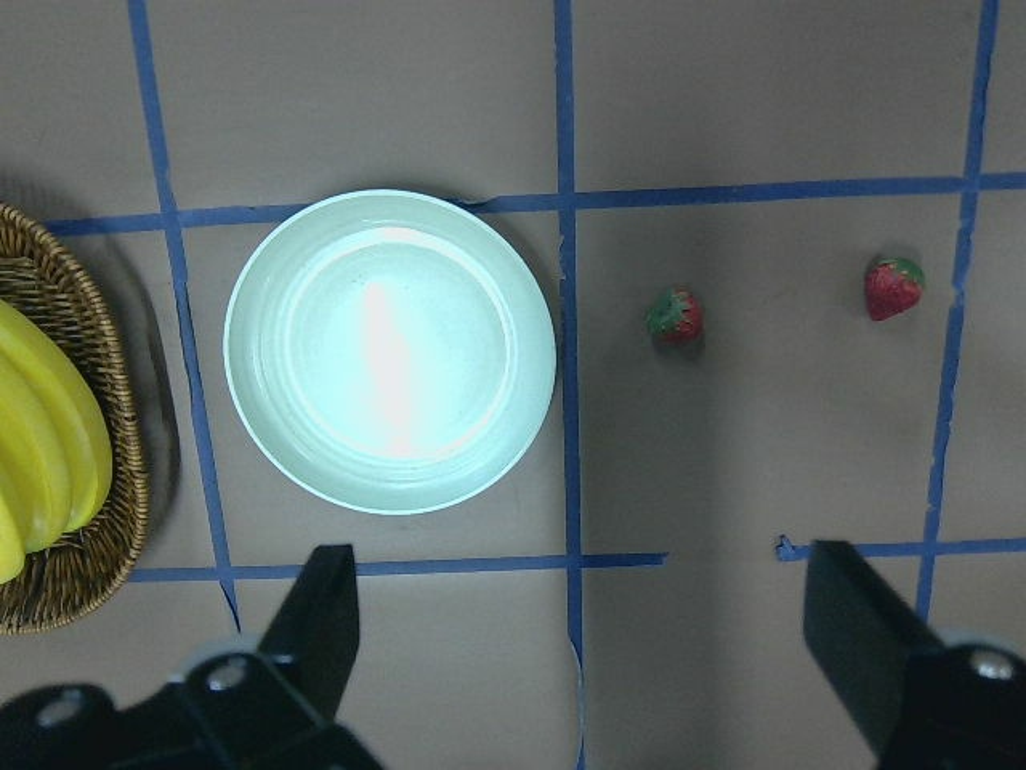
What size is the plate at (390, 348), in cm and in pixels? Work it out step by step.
True size ≈ 19.8 cm
Edge pixels: (223, 352), (555, 352)
Size in pixels = 555 - 223 = 332 px
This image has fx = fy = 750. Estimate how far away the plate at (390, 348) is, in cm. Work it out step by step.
Distance from the camera = focal length * true size / size in pixels = 750 * 19.8 / 332 = 44.7 cm
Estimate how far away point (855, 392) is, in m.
0.477
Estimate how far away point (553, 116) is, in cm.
43.2
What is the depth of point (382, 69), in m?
0.425
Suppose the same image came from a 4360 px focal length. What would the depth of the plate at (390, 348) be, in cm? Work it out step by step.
Distance from the camera = focal length * true size / size in pixels = 4360 * 19.8 / 332 = 260.0 cm
